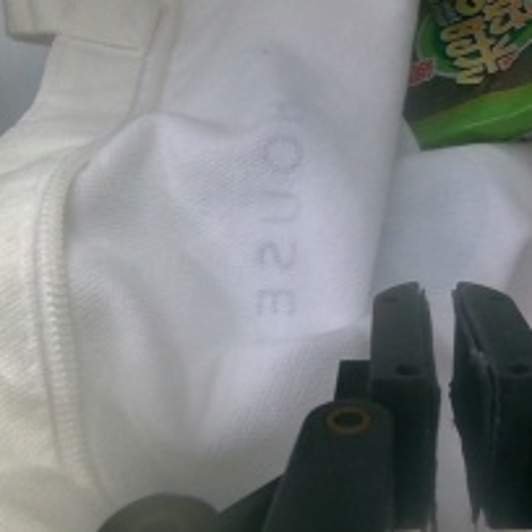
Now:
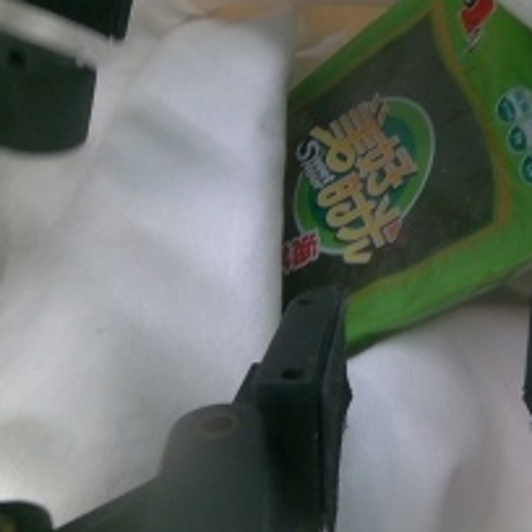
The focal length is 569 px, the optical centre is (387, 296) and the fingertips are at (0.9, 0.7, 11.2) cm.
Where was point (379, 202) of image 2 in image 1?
[499, 39]
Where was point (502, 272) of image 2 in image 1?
out of view
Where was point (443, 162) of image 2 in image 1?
out of view
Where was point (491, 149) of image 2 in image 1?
out of view
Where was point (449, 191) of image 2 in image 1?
out of view
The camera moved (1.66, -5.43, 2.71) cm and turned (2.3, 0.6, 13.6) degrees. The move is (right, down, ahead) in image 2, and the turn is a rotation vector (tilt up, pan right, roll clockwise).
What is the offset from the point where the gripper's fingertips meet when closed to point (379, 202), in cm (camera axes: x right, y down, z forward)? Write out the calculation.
Match in image 1: (499, 39)
Lens distortion: small
Without the rotation = (499, 39) rotated by (-2.3, -0.6, -13.6) degrees = (431, 48)
Disparity in y = 48 - 202 = -154 px
Pixels from centre = 48 - 296 = -248 px
Depth = (focal length × move down - pixels from centre × move ahead) / disparity = (569 × (-5.43) - (-248) × 2.71) / (-154) = (-3089.67 - (-672.08)) / (-154) = -2417.59 / (-154) = 15.7 cm
Right of the camera = (x - centre x) × depth / focal length = (379 - 387) × 15.7 / 569 = -0.2 cm
Down from the camera = (y - centre y) × depth / focal length = (202 - 296) × 15.7 / 569 = -2.6 cm
From the fingertips = (right, down, depth) - fingertips = (-0.2, -2.6, 15.7) - (0.9, 0.7, 11.2) = (-1.1, -3.3, 4.5) cm
Between the fingers? no
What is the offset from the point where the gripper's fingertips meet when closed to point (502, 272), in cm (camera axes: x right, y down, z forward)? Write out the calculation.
Match in image 1: out of view, so can't triangulate
Depth ≈ 12.3 cm
Right of the camera = (x - centre x) × depth / focal length = (502 - 387) × 12.3 / 569 = 2.5 cm
Down from the camera = (y - centre y) × depth / focal length = (272 - 296) × 12.3 / 569 = -0.5 cm
From the fingertips = (right, down, depth) - fingertips = (2.5, -0.5, 12.3) - (0.9, 0.7, 11.2) = (1.6, -1.2, 1.1) cm
Between the fingers? maybe
